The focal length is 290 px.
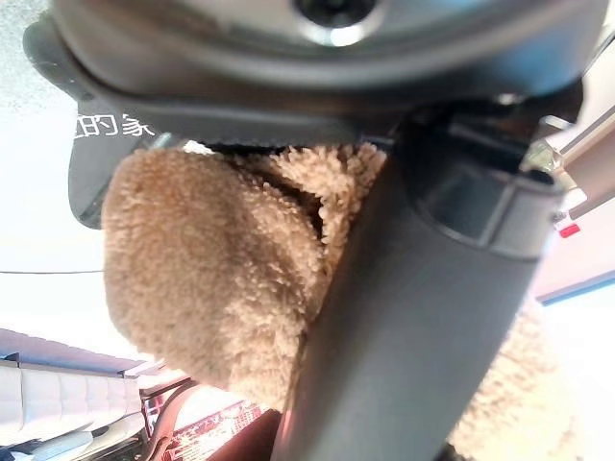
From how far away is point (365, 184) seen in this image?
6.2 centimetres

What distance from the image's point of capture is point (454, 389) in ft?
0.181

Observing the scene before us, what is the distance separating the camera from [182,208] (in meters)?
0.070

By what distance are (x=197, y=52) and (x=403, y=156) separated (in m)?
0.037

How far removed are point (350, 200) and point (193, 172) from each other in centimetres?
3.9

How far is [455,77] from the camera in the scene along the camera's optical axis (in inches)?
1.85

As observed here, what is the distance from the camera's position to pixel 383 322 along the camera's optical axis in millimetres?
51

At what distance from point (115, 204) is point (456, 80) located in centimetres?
7.7

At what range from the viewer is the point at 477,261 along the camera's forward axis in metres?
0.048

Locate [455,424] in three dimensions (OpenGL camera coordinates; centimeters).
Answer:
(2.9, -4.0, -6.4)

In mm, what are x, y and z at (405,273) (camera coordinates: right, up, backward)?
(14, -5, -50)

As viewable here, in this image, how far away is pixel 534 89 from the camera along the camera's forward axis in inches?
1.89

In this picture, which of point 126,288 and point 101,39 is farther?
point 126,288

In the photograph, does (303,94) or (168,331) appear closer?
(303,94)

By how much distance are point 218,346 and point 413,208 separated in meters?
0.057

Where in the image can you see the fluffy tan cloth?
(212, 278)

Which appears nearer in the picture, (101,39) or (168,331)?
(101,39)

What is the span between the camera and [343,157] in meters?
0.065
